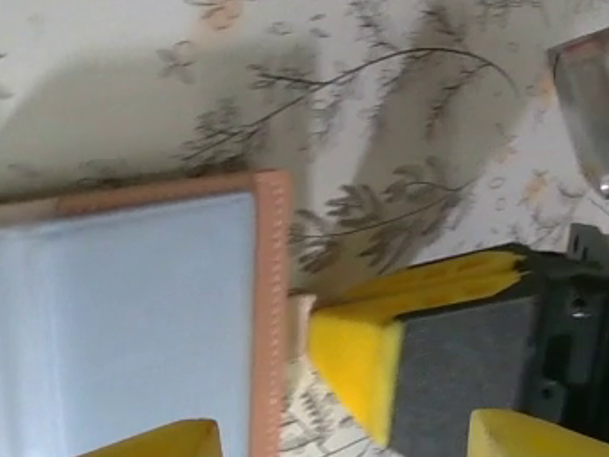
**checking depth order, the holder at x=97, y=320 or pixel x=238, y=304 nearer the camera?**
It looks like the holder at x=97, y=320 is nearer.

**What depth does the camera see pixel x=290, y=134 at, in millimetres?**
That's 189 mm.

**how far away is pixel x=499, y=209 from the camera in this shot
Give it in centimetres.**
The depth is 28.6 cm.

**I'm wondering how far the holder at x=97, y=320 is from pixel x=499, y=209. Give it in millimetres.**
Somewhere around 191 mm.

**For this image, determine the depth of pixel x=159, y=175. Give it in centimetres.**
16.2 cm, roughly.

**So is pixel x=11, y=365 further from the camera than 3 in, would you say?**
yes

